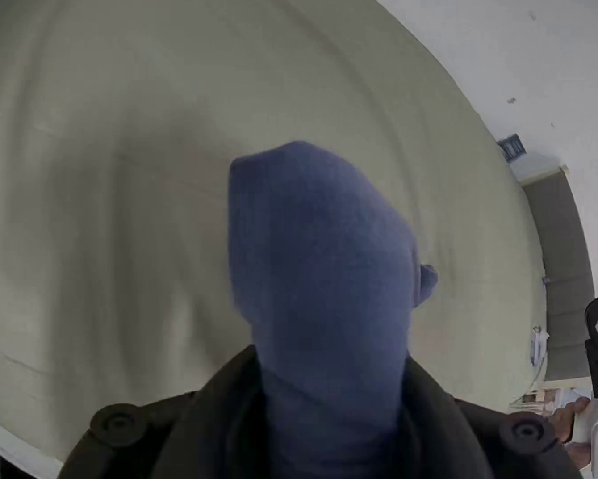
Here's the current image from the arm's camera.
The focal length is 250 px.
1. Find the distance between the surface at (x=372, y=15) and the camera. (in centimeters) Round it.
around 46 centimeters
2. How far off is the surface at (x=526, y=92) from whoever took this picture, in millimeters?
around 684 millimeters
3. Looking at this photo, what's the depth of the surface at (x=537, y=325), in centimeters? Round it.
around 68 centimeters
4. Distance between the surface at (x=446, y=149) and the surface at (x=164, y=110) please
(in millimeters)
around 486 millimeters
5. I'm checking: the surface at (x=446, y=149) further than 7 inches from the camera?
yes
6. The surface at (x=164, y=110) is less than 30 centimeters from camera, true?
yes
